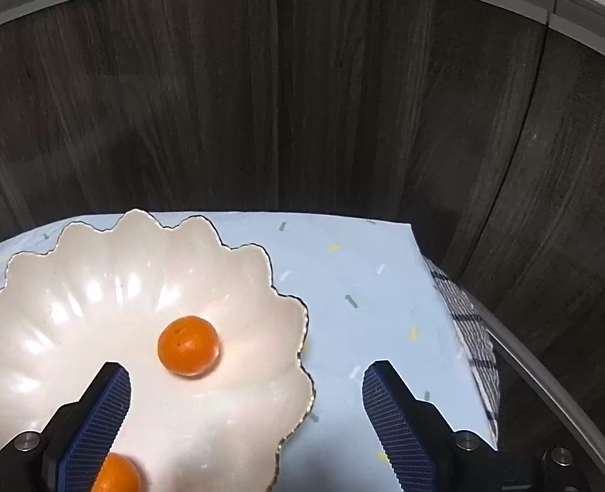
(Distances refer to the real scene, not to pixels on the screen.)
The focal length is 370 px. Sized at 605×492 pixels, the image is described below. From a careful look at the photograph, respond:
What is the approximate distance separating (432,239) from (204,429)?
329mm

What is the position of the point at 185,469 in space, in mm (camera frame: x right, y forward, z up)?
(-75, 208, -153)

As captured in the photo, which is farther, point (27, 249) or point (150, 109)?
point (150, 109)

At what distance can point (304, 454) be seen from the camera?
9.09 inches

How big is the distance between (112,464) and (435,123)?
0.410m

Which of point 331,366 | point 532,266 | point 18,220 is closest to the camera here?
point 331,366

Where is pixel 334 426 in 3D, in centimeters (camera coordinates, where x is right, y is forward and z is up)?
(2.7, 24.8, -13.2)

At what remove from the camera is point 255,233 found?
391 mm

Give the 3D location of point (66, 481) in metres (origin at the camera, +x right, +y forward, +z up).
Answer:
(-0.049, 0.055, -0.051)

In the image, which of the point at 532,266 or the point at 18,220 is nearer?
the point at 532,266

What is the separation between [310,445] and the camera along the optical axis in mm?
236

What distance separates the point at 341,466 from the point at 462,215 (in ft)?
0.920

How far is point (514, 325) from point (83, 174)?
57.7 centimetres

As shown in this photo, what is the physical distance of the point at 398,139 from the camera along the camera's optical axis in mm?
408

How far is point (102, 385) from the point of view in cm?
8.5

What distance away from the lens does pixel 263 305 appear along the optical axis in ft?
0.879

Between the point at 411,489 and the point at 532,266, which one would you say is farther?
the point at 532,266

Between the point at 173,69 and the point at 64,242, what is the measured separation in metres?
0.283

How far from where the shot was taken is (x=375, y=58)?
0.378 m

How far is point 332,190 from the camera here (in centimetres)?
55.5

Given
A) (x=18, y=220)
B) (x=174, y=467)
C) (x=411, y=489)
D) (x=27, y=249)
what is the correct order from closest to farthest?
(x=411, y=489) → (x=174, y=467) → (x=27, y=249) → (x=18, y=220)

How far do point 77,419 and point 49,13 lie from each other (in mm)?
438

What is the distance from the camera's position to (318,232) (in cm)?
39.6
